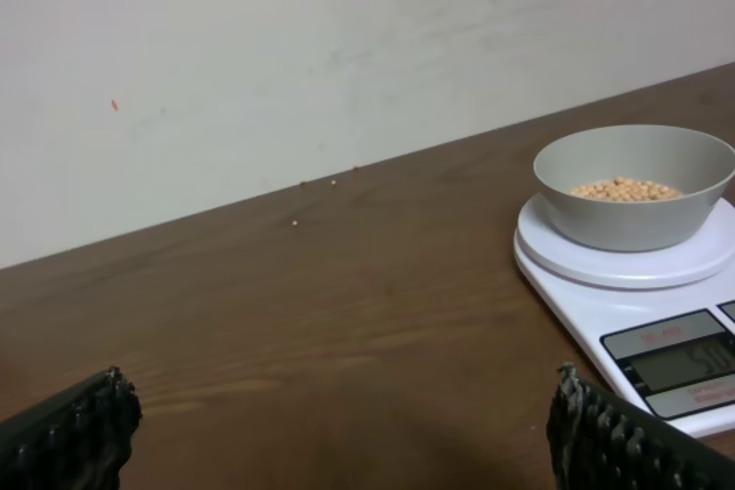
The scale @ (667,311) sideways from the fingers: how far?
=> right by 193 millimeters
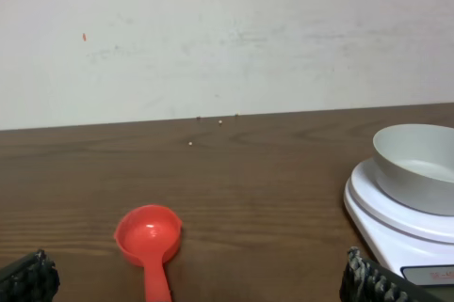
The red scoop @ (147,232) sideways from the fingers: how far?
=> left by 56 millimeters
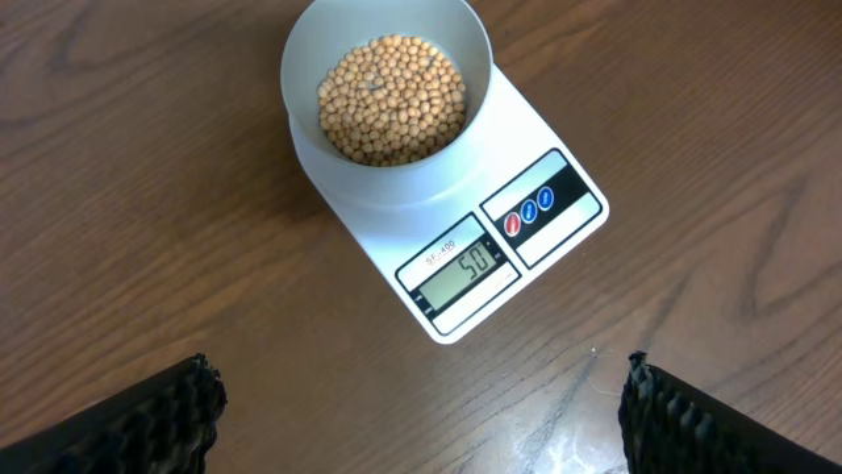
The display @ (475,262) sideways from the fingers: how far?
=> right by 34 millimeters
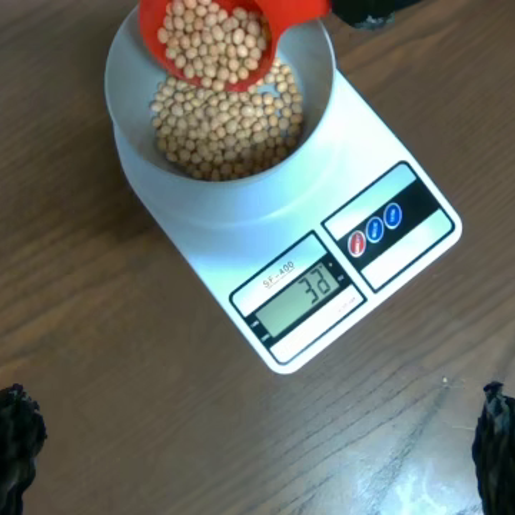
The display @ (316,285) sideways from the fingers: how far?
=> right by 34 millimeters
